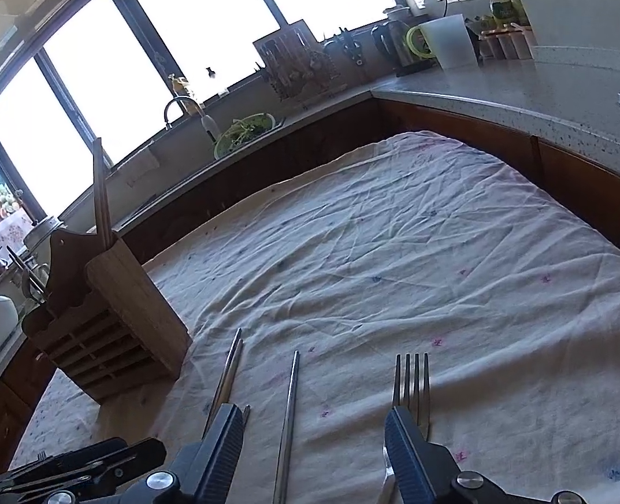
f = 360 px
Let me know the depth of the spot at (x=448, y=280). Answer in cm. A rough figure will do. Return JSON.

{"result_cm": 25}

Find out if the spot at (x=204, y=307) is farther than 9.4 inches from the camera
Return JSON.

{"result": true}

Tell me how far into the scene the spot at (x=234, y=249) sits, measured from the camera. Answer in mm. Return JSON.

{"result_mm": 524}

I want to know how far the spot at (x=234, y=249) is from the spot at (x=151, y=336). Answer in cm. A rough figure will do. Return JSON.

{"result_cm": 24}

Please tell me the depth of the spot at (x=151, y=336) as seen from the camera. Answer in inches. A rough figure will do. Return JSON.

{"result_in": 12}

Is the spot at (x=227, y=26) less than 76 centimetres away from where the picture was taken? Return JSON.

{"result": false}

